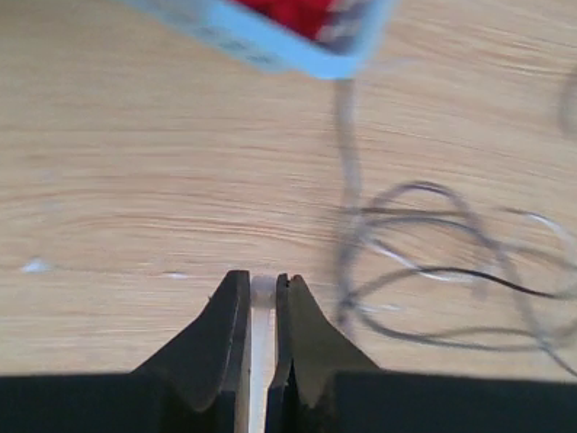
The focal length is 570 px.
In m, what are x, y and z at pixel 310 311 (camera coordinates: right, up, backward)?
(0.004, -0.019, -0.113)

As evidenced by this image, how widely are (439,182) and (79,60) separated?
0.699 feet

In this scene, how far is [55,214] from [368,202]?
16.9 cm

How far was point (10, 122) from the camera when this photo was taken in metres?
0.25

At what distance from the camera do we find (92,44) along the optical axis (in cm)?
26.3

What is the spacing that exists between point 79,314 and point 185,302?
5.3 centimetres

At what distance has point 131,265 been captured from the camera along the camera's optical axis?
11.01 inches

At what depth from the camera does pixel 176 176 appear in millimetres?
285

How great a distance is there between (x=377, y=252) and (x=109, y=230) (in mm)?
152

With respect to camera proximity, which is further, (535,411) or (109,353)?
(109,353)

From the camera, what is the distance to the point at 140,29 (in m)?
0.27

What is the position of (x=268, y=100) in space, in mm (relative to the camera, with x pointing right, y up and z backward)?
(-11, 61, -300)

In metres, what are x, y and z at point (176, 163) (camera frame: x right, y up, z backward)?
(-0.056, 0.027, -0.284)

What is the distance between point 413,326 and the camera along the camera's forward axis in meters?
0.35

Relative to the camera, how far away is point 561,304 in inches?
15.53

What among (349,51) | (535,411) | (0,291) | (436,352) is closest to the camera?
(535,411)

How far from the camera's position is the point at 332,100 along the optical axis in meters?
0.31

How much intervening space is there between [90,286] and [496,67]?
0.27 meters

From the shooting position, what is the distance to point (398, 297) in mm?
343

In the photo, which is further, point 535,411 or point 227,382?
point 227,382

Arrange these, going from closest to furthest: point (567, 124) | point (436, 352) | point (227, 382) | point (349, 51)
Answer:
1. point (227, 382)
2. point (349, 51)
3. point (436, 352)
4. point (567, 124)

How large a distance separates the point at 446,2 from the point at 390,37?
1.75 inches

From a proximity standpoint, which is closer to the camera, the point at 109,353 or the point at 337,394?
the point at 337,394
